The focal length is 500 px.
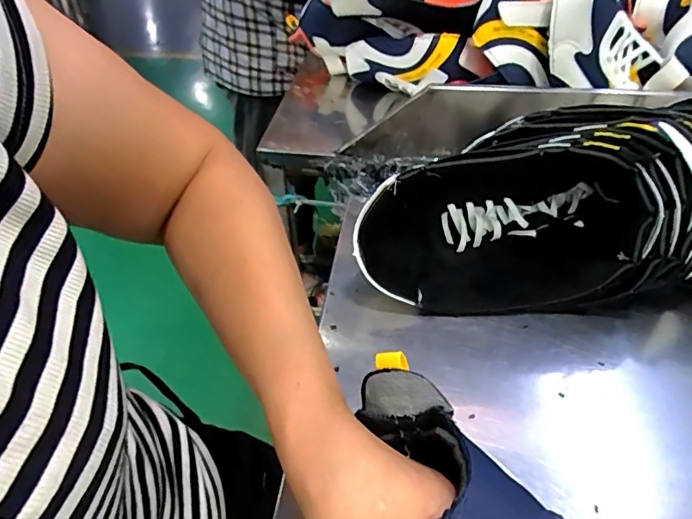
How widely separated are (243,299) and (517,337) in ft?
0.82

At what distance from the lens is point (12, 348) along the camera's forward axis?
175 millimetres

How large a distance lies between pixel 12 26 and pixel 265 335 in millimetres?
175

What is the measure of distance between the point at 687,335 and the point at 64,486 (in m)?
0.52

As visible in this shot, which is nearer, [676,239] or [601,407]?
[676,239]

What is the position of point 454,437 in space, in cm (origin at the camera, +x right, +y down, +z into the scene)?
(5.1, 8.5, 23.6)

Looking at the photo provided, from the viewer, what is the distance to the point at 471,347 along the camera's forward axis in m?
0.40

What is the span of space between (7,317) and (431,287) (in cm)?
32.1

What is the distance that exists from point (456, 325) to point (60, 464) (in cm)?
31.5

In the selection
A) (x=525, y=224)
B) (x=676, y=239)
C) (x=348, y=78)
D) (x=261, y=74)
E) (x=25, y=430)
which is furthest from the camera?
(x=261, y=74)

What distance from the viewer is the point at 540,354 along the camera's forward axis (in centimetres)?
40.3

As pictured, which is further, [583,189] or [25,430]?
[583,189]

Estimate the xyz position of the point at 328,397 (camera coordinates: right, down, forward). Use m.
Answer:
(-0.009, 0.067, 0.243)

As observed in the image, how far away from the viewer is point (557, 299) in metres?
0.42

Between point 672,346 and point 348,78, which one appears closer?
point 672,346

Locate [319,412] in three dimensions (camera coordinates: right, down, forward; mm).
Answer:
(-13, 72, 234)

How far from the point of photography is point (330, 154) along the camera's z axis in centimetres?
61.3

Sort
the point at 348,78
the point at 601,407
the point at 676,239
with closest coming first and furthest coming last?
the point at 676,239, the point at 601,407, the point at 348,78

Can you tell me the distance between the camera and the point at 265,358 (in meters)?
0.25

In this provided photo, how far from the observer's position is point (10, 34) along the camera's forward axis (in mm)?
205

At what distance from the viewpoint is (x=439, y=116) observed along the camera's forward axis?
61.1 cm

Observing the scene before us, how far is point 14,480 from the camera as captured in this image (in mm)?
163

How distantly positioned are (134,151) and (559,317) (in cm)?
35.6
